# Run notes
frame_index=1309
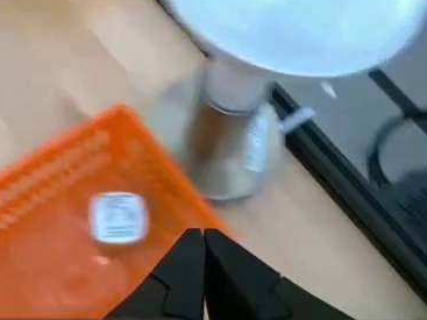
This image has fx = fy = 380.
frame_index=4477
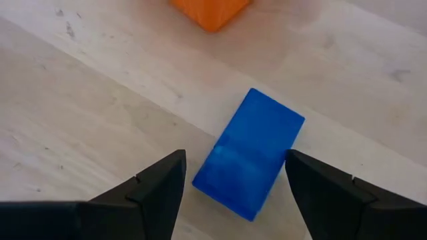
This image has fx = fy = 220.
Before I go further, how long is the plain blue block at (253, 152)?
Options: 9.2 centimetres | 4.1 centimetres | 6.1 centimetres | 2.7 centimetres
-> 6.1 centimetres
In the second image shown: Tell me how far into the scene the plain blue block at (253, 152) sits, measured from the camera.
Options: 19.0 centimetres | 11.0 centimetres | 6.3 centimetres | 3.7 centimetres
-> 11.0 centimetres
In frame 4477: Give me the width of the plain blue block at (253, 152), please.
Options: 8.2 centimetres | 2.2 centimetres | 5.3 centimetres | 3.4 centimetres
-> 3.4 centimetres
